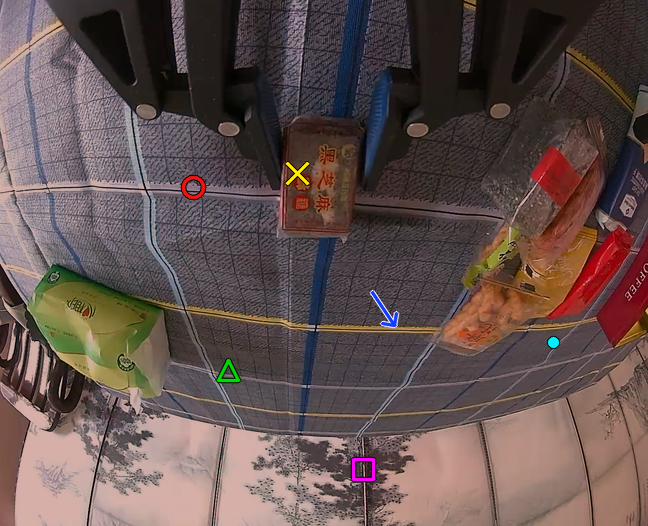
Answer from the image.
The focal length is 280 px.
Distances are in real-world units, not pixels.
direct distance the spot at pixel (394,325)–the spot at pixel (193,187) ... 16.7 cm
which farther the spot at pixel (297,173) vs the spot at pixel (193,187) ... The spot at pixel (193,187)
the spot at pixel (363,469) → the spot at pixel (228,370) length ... 76.6 cm
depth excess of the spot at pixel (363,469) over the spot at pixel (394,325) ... 52.3 cm
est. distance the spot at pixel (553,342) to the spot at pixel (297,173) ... 35.0 cm
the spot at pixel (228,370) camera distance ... 26.5 cm
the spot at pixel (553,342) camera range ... 24.6 cm
